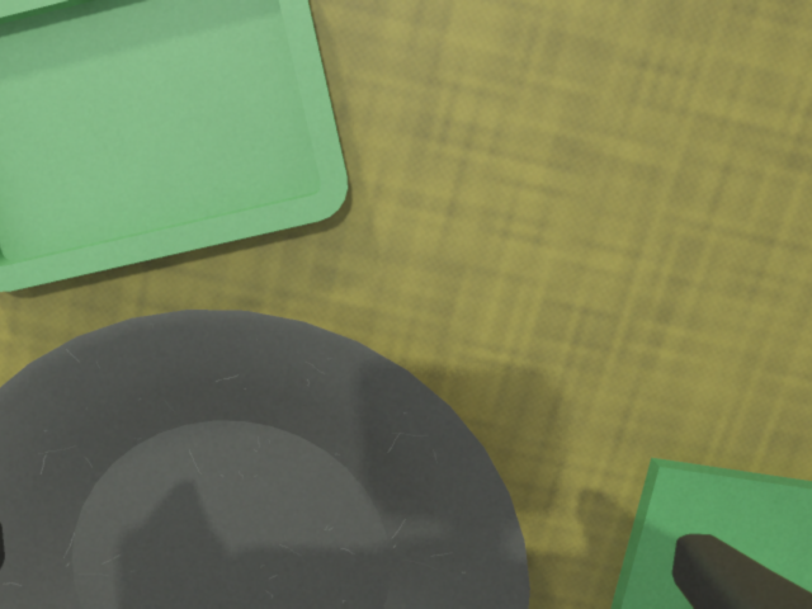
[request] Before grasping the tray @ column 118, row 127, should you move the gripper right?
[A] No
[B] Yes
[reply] [A]
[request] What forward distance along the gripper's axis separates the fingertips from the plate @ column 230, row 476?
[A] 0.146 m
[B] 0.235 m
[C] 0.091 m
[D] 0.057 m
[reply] [C]
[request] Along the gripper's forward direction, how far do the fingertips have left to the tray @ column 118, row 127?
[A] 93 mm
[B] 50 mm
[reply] [A]
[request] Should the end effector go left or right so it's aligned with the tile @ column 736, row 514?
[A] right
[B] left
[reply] [A]
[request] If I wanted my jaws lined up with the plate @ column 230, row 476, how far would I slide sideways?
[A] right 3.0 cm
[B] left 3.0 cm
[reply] [B]
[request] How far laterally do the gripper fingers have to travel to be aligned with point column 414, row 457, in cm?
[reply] Right 1.9 cm.
